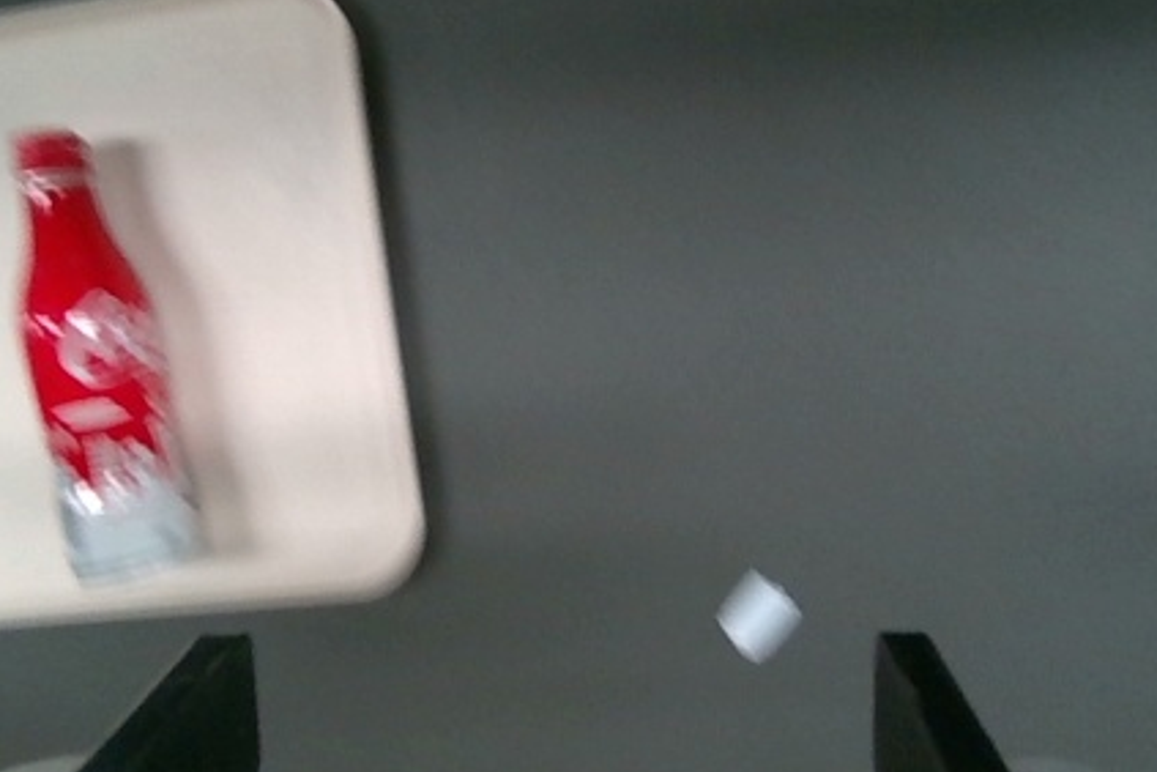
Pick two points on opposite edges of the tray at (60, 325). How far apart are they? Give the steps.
Real span ≈ 27.6 cm
Opposite edges: (36, 10), (83, 619)
Span in the image = √((83 − 36)² + (619 − 10)²) = 611 px
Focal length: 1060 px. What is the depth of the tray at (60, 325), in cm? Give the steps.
Depth = focal length × real span / span in the image = 1060 × 27.6 / 611 = 47.9 cm
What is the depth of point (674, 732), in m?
0.45
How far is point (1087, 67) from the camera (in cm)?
41.9
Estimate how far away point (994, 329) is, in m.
0.43
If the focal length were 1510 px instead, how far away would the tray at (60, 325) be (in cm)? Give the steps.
Depth = focal length × real span / span in the image = 1510 × 27.6 / 611 = 68.2 cm
